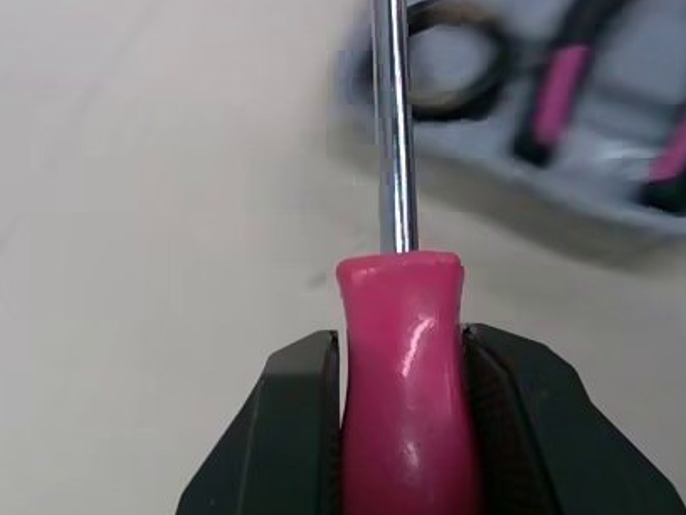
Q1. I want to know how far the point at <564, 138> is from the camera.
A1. 7.6 inches

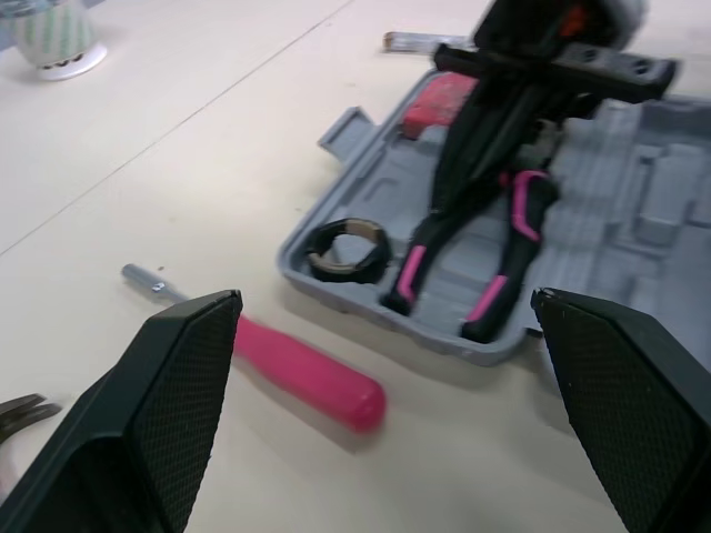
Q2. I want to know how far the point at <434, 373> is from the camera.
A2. 7.4 inches

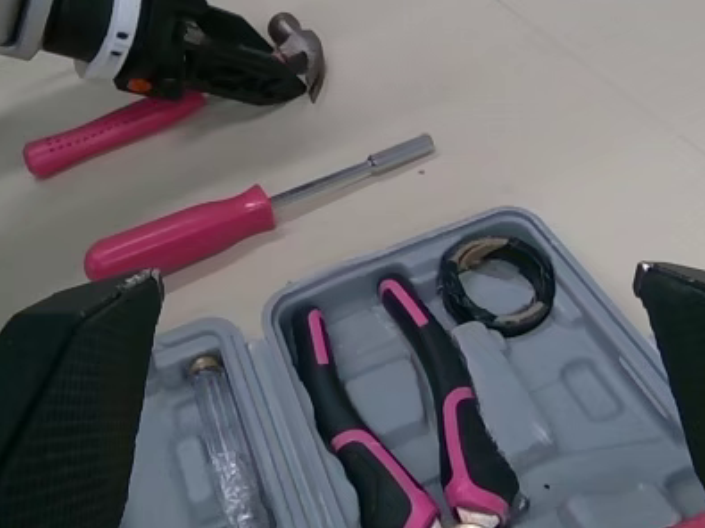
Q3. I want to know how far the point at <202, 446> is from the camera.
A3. 9.7 inches

